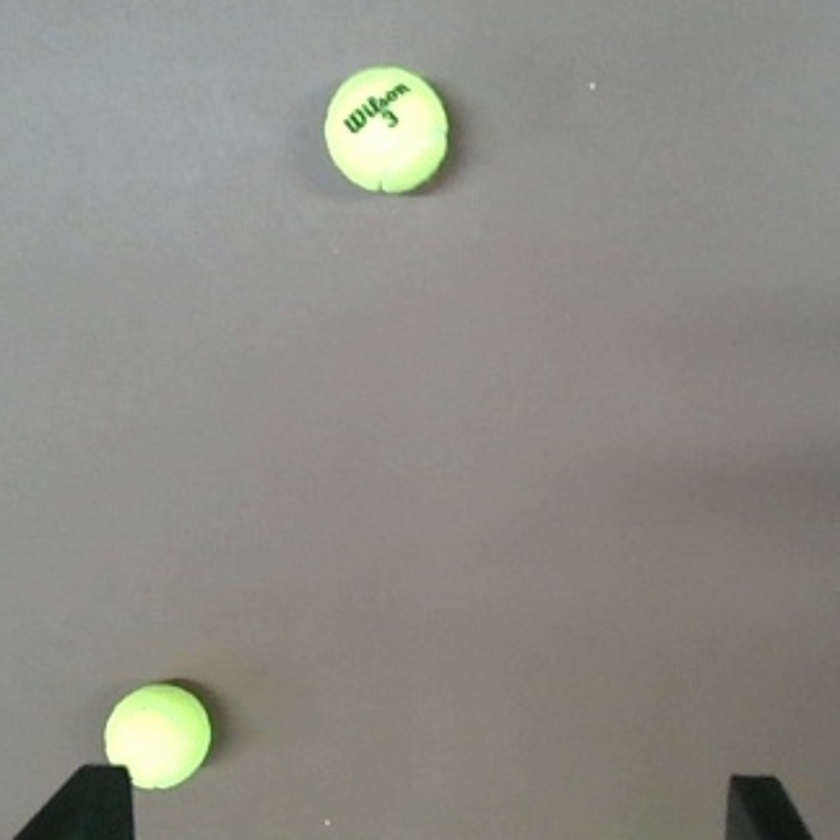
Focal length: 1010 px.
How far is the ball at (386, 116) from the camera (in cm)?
53.4
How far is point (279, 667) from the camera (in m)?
0.693
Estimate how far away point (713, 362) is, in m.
0.637
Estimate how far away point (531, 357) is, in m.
0.638
